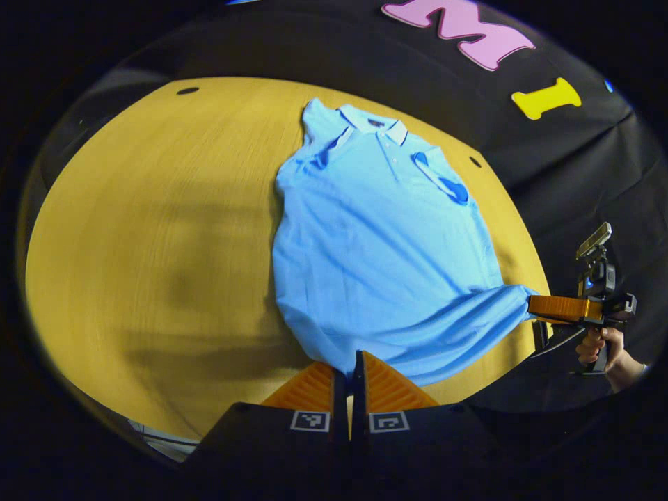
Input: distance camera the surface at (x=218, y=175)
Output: Roughly 8.5 in.
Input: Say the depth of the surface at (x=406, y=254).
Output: The surface at (x=406, y=254) sits about 9.7 in away.
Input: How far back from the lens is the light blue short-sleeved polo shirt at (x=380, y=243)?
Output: It's roughly 9.4 in from the lens.
